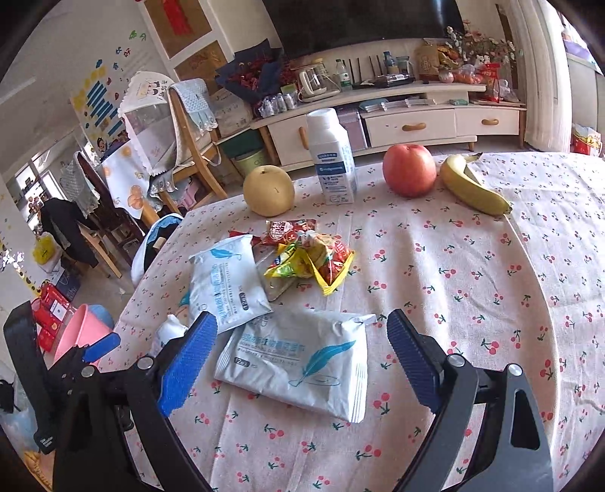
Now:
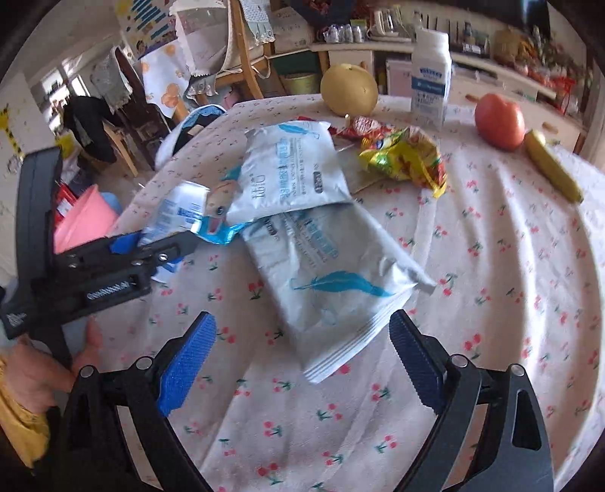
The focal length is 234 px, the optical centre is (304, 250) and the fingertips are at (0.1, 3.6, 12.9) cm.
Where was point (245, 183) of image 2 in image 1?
[194, 312]
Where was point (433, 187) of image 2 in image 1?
[322, 287]
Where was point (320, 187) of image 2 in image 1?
[246, 305]
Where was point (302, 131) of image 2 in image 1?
[228, 255]
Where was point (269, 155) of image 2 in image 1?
[206, 284]
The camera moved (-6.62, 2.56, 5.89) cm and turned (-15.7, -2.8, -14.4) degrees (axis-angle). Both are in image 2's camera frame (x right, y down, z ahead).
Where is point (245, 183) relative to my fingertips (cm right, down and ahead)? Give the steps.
Match in image 1: (194, 312)
Lens distortion: too large to triangulate
Estimated depth ≈ 17.9 cm
Right of the camera ≈ -4.7 cm
Down from the camera ≈ -5.4 cm
Offset = (right, down, depth) - fingertips = (-4.7, -5.4, 17.9) - (0.1, 3.6, 12.9) = (-4.8, -9.0, 5.0) cm
Is that point where the fingertips would close? no
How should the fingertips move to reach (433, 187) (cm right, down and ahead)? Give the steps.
Match in image 1: (322, 287)
Lens distortion: too large to triangulate
Estimated depth ≈ 14.5 cm
Right of the camera ≈ 9.3 cm
Down from the camera ≈ -4.6 cm
Offset = (right, down, depth) - fingertips = (9.3, -4.6, 14.5) - (0.1, 3.6, 12.9) = (9.2, -8.2, 1.6) cm
Is that point where the fingertips would close? no
